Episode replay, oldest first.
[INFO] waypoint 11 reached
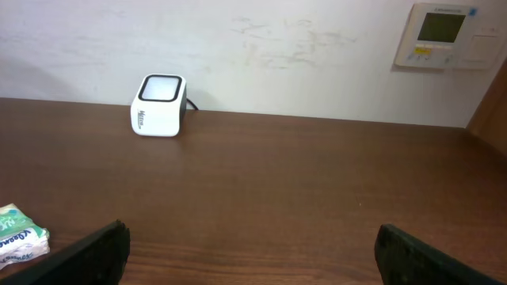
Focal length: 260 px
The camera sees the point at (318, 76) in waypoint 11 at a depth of 0.60 metres.
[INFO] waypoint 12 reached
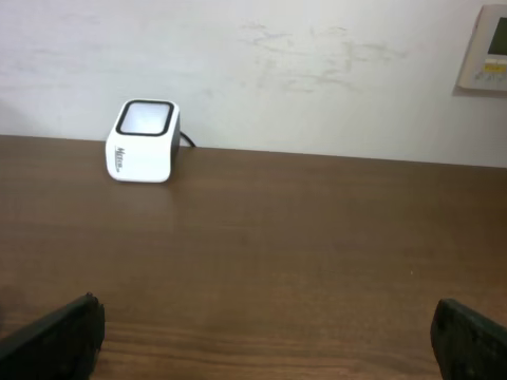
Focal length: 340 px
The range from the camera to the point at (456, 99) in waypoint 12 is 0.58 metres.
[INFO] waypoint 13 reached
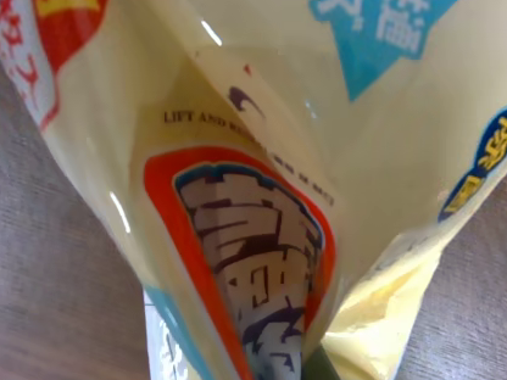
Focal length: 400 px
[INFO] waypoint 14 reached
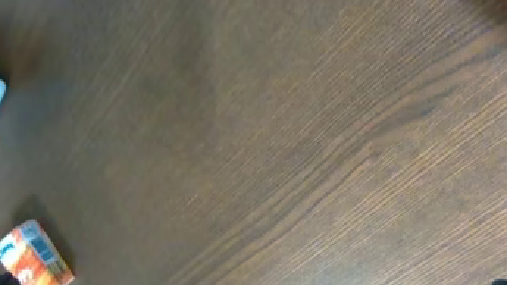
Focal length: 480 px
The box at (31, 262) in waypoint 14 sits 0.46 metres from the camera.
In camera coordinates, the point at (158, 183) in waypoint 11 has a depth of 0.38 metres.
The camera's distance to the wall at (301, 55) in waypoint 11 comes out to 0.57 metres.
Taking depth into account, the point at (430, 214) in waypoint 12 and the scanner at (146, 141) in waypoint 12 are 0.41 metres apart.
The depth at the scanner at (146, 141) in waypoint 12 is 0.48 metres.
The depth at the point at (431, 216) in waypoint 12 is 0.47 metres.
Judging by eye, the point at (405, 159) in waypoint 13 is 0.10 metres from the camera.
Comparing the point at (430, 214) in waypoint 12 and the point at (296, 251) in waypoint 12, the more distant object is the point at (430, 214) in waypoint 12.
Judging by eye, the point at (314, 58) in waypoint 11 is 0.58 metres from the camera.
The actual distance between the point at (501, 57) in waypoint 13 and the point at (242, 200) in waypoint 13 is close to 0.08 metres.
